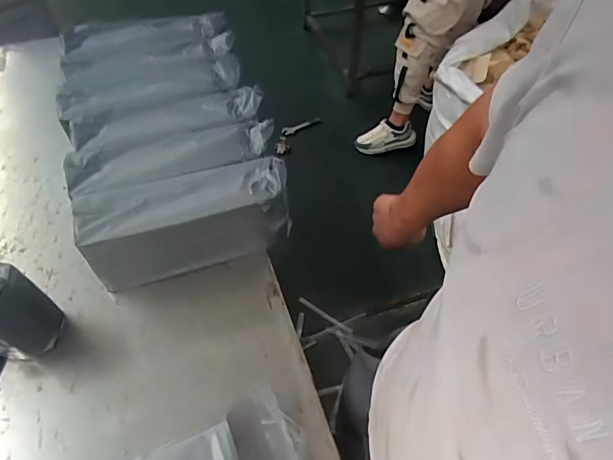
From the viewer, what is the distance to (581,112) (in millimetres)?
224

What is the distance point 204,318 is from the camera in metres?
0.684

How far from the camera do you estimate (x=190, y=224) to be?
0.640 meters

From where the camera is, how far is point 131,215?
62.7 centimetres

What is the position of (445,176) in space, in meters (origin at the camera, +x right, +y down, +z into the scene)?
(0.169, -0.064, 0.534)

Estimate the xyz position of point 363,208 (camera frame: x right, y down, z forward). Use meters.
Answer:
(0.281, -0.104, 2.180)

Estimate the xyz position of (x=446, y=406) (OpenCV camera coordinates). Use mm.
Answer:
(92, 116, 290)

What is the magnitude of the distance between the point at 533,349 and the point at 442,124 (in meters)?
1.533

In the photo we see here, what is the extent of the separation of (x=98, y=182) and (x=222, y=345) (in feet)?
0.990

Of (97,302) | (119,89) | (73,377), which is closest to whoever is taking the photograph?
(73,377)

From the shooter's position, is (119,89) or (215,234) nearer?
(215,234)

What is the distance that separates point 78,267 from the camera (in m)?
0.735

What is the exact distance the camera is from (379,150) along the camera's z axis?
213.7cm

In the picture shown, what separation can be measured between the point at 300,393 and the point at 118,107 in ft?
1.820

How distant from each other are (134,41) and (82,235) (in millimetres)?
454

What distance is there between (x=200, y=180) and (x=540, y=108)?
1.663 feet

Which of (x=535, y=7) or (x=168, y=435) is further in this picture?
(x=535, y=7)

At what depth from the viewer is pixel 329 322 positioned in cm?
160.3

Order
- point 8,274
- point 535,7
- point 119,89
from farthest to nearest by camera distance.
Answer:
1. point 535,7
2. point 119,89
3. point 8,274

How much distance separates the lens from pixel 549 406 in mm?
219

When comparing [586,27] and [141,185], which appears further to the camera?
[141,185]

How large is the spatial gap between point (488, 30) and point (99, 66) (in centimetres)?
159.3

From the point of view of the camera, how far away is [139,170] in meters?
0.674
